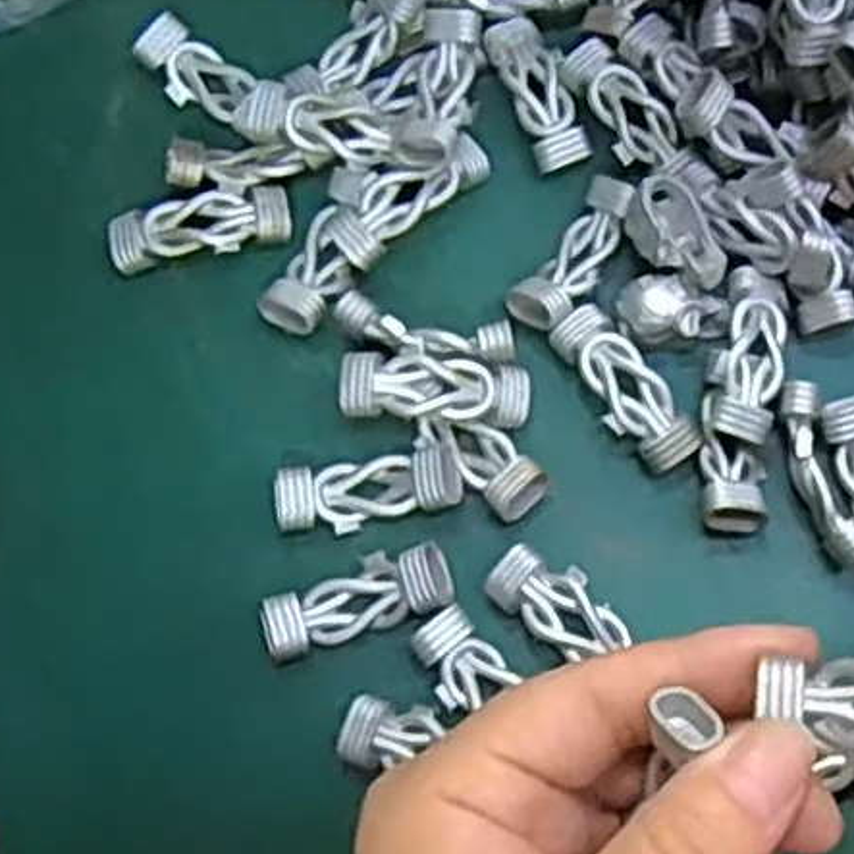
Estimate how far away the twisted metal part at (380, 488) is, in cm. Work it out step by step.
Opposite edges: (274, 509), (462, 476)
True span ~ 4.6 cm
Apparent span = sqrt((462 - 274)**2 + (509 - 476)**2) = 191 px
Focal length ~ 1230 px
Distance = focal length * true span / apparent span = 1230 * 4.6 / 191 = 29.6 cm
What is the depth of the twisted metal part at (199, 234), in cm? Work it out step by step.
Opposite edges: (107, 246), (289, 206)
True span ~ 4.8 cm
Apparent span = sqrt((289 - 107)**2 + (246 - 206)**2) = 186 px
Distance = focal length * true span / apparent span = 1230 * 4.8 / 186 = 31.7 cm
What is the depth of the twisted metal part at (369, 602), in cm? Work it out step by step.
Opposite edges: (262, 638), (449, 569)
True span ~ 4.7 cm
Apparent span = sqrt((449 - 262)**2 + (638 - 569)**2) = 199 px
Distance = focal length * true span / apparent span = 1230 * 4.7 / 199 = 29.1 cm
